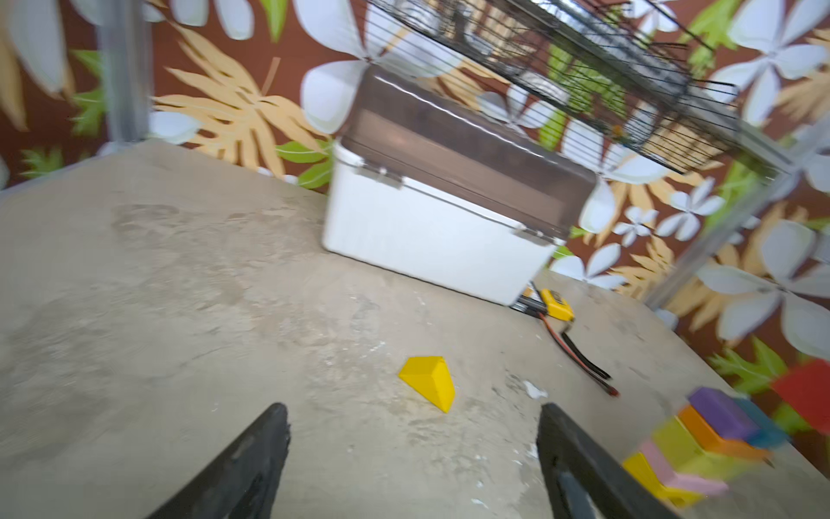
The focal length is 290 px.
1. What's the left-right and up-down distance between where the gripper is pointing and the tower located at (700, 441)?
0.221 metres to the right; 0.129 metres down
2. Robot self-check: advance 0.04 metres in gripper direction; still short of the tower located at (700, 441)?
yes
